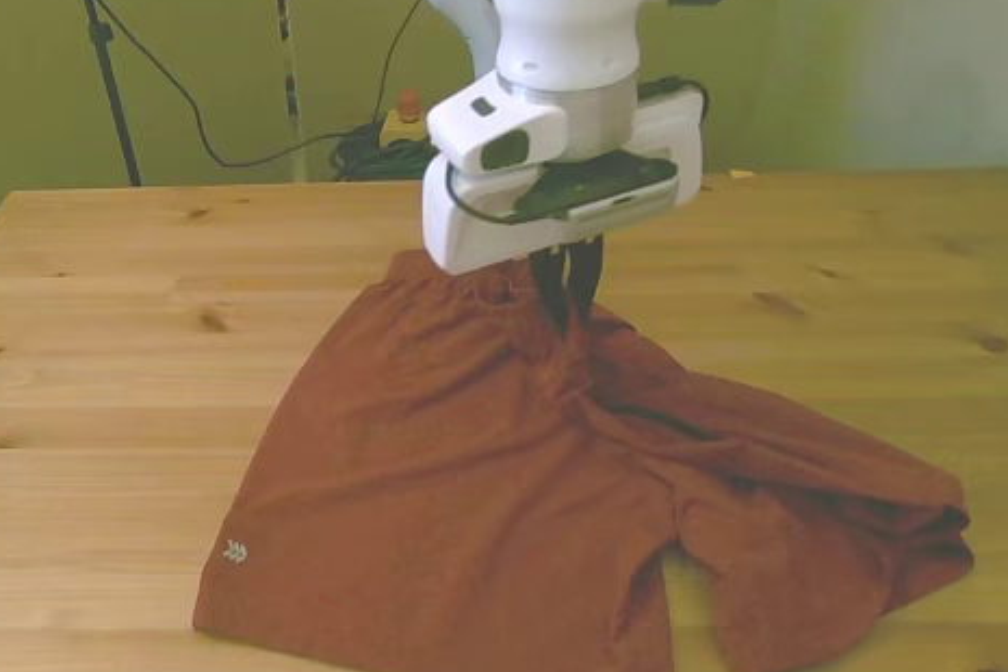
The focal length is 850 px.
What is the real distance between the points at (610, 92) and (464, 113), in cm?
8.9
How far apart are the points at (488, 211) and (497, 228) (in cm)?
1.4
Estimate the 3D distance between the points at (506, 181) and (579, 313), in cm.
15.6
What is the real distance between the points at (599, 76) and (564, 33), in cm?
3.5
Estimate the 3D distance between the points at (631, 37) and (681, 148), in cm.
10.7
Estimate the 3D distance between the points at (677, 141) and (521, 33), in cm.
15.0
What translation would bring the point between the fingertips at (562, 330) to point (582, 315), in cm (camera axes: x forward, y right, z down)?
-1.8, 1.1, -1.3
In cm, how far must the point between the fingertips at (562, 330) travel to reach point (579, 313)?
2.7
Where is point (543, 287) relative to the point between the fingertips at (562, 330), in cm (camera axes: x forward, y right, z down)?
-3.7, -2.2, -3.5
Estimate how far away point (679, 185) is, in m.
0.58
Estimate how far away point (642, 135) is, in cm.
54.9
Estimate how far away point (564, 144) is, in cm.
50.5
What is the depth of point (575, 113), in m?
0.49
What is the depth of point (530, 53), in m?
0.49
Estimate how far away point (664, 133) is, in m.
0.55
